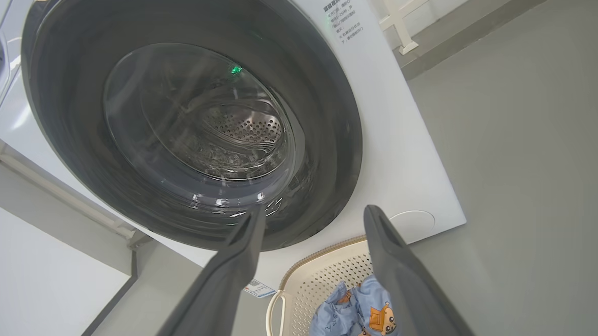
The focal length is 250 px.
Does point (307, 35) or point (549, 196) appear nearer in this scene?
point (307, 35)

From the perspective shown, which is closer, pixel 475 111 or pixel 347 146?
pixel 347 146

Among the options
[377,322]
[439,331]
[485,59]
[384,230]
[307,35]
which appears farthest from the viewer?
[485,59]

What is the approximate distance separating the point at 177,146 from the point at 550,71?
95.2 cm

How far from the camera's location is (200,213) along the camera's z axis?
0.491 m

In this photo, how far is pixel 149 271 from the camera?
142.0cm

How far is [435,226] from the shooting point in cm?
50.2

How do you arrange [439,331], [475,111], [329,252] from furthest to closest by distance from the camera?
[475,111] > [329,252] > [439,331]

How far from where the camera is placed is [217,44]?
30.5 centimetres

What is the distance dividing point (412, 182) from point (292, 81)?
0.899 ft

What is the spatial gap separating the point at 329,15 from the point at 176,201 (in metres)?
0.405

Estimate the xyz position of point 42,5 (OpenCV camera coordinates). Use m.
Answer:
(-0.263, -0.167, 0.261)

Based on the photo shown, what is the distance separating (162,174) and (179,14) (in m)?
0.294

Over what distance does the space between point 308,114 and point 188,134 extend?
0.243 metres

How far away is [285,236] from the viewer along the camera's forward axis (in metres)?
0.469

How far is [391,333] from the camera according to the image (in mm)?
394

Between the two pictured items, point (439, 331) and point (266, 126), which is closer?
point (439, 331)

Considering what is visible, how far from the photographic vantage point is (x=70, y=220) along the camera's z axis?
146.0cm

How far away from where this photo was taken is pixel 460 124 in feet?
2.394

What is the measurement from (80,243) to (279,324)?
4.812 feet

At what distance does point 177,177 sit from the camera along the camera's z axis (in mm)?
495

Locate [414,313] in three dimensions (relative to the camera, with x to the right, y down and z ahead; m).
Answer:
(0.030, 0.037, 0.060)

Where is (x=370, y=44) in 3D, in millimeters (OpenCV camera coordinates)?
(88, -152, 319)
